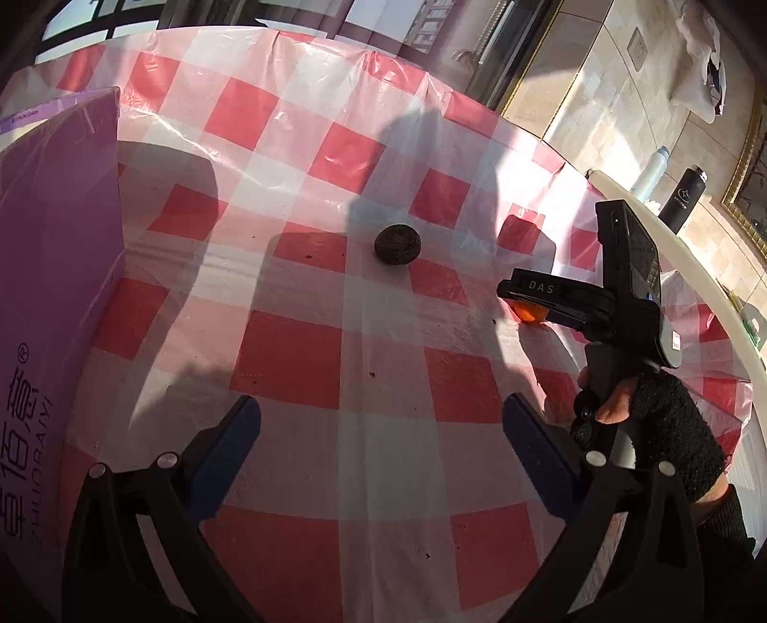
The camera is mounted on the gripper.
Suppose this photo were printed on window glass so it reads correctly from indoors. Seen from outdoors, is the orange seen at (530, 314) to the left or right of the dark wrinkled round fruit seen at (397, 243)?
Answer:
left
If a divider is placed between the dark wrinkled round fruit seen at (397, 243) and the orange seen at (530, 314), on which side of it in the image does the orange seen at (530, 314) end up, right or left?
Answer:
right
